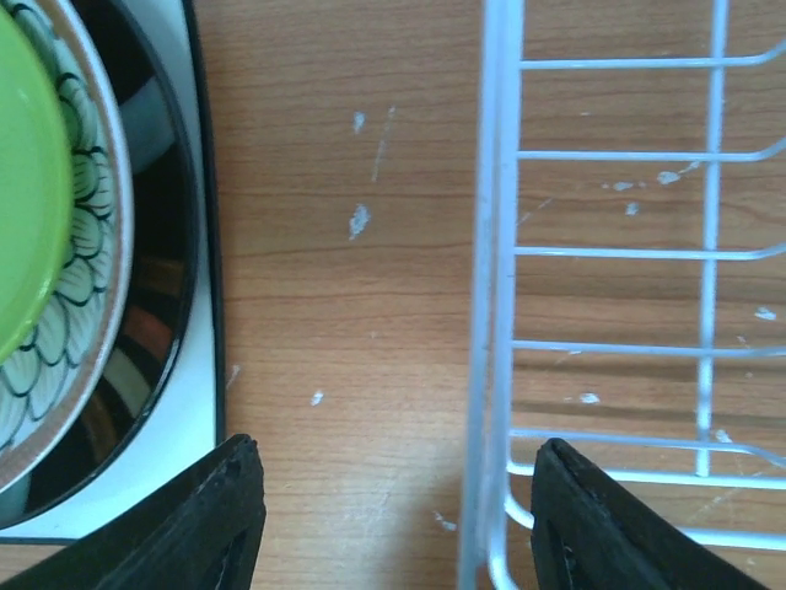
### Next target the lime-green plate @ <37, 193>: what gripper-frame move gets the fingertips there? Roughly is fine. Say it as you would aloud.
Twelve centimetres left; three centimetres up; eight centimetres forward

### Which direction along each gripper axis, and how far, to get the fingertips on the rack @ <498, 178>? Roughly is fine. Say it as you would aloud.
Four centimetres right; three centimetres up; eleven centimetres forward

